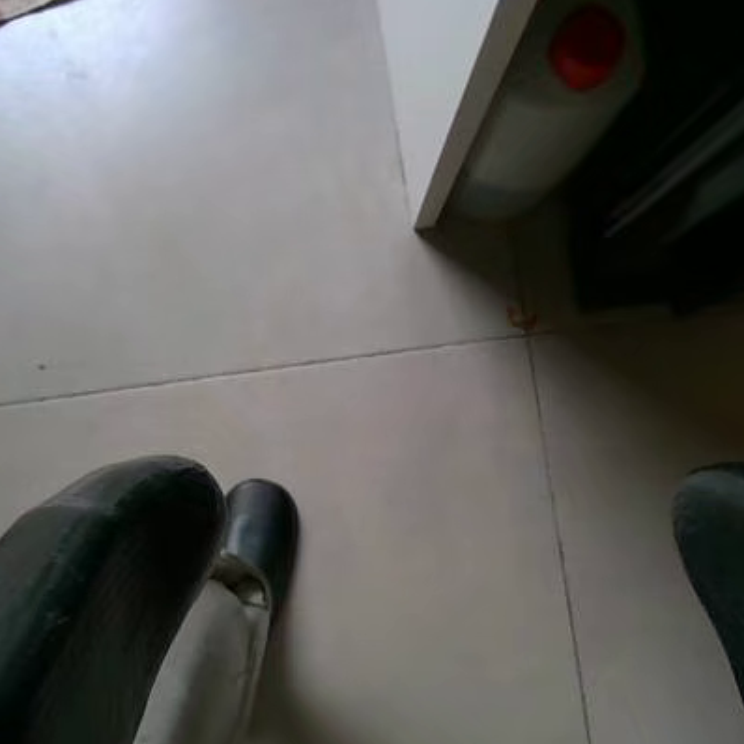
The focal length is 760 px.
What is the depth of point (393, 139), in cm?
66.8
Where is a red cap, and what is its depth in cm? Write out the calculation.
Pixel: (567, 79)
Edge pixels: (558, 75), (615, 18)
Span in pixels = sqrt((615 - 558)**2 + (75 - 18)**2) = 81 px
Real span ~ 4.6 cm
Depth = focal length * real span / span in pixels = 760 * 4.6 / 81 = 43.2 cm
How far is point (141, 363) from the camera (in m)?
0.659
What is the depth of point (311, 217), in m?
0.665
